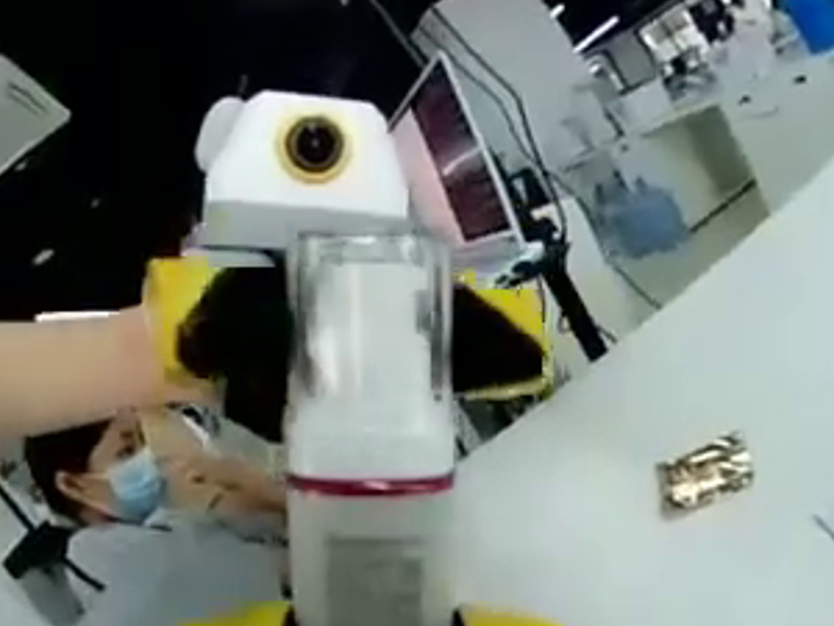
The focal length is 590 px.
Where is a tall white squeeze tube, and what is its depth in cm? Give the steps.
Position in the image: (371, 396)
Endpoints: (290, 520), (448, 520)
Size in pixels = 448 - 290 = 158 px
Real size: about 2.8 cm
Depth = focal length * real size / size in pixels = 590 * 2.8 / 158 = 10.5 cm
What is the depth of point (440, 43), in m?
4.100
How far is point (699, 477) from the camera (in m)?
0.327
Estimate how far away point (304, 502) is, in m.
0.099
